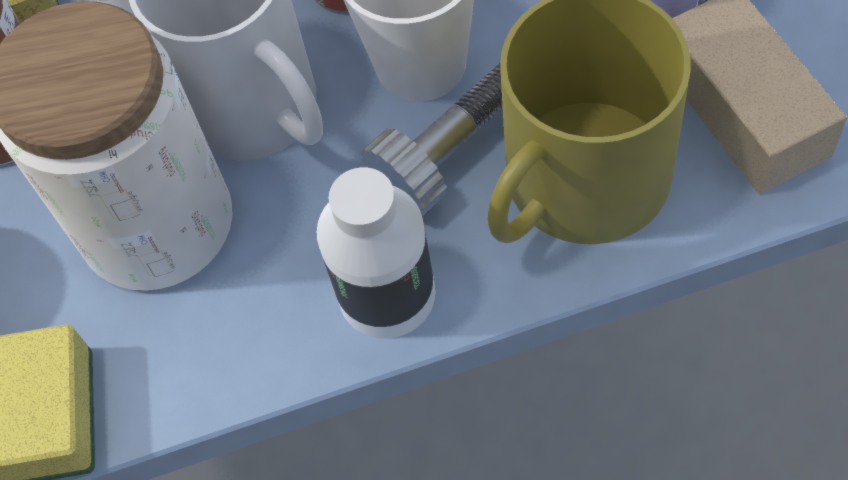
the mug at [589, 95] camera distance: 71.6 cm
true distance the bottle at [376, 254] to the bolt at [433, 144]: 10.6 cm
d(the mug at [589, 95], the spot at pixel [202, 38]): 21.8 cm
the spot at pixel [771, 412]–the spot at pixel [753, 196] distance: 83.6 cm
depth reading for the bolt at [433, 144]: 68.5 cm
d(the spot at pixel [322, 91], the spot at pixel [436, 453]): 80.7 cm
